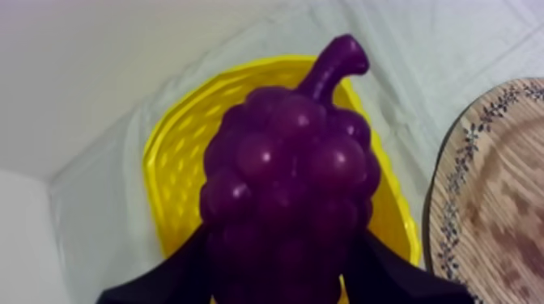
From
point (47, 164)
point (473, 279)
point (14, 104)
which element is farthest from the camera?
point (47, 164)

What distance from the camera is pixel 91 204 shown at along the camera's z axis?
43.8 centimetres

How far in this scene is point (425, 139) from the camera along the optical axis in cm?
31.5

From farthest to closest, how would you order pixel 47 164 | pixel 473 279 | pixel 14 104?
pixel 47 164
pixel 14 104
pixel 473 279

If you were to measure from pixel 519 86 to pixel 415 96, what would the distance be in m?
0.142

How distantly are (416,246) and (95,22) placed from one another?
1.320 feet

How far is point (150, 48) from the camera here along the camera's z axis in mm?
383

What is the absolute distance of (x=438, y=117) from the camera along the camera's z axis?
316 millimetres

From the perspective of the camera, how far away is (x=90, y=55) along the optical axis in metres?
0.341

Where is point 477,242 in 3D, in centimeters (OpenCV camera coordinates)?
(21.5, 9.2, 26.6)

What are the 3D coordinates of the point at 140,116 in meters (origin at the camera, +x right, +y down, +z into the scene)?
(-0.198, -0.057, 0.441)

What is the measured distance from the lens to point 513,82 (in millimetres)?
287

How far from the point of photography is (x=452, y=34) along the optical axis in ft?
1.087

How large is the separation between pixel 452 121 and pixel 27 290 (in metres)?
0.619

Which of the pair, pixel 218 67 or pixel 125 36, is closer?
pixel 125 36

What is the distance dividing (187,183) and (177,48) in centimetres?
20.6

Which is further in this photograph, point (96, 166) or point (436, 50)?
point (96, 166)

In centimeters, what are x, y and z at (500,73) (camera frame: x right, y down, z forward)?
(28.2, -10.0, 30.0)

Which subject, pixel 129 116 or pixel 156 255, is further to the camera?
pixel 129 116

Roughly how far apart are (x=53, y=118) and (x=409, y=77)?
49.4cm

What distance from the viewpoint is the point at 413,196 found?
0.306 metres

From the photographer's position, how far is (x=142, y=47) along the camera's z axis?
0.375 m

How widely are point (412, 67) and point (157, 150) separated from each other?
0.300 m
